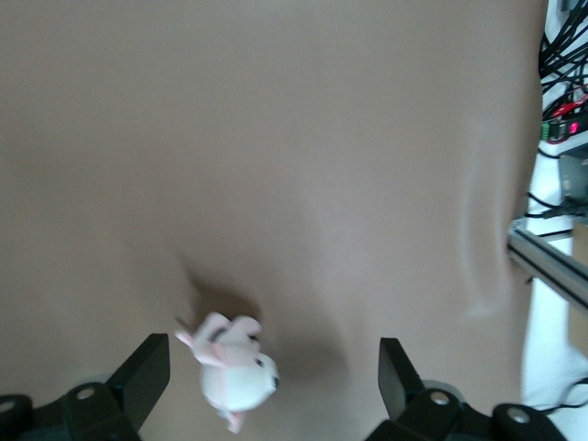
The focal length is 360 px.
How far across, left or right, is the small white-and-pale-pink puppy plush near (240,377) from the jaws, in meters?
left by 0.071 meters
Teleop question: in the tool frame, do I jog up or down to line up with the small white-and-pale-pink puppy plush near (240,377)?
down
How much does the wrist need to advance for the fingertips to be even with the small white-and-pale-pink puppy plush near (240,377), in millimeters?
327 millimeters
